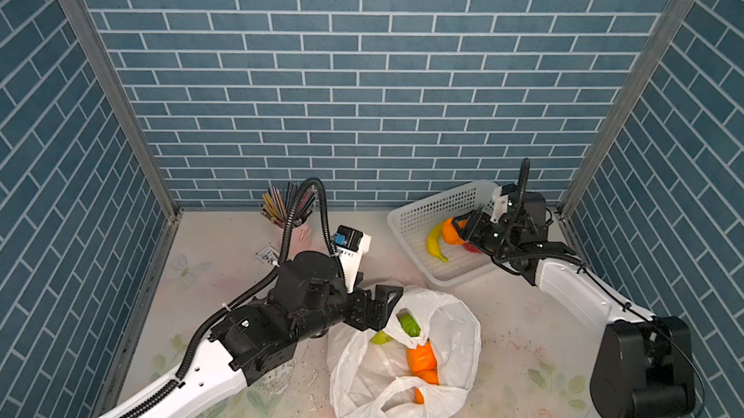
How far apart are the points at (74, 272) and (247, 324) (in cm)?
54.8
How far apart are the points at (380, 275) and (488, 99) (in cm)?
50.7
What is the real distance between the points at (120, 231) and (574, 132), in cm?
117.5
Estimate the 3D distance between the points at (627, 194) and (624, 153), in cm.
10.4
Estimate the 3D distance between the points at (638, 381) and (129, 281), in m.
1.08
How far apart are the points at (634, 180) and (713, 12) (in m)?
0.35
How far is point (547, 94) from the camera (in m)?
0.99
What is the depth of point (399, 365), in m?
0.93
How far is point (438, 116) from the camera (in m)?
1.03
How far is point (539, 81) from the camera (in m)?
0.97
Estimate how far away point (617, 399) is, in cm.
48.8
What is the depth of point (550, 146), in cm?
110.7
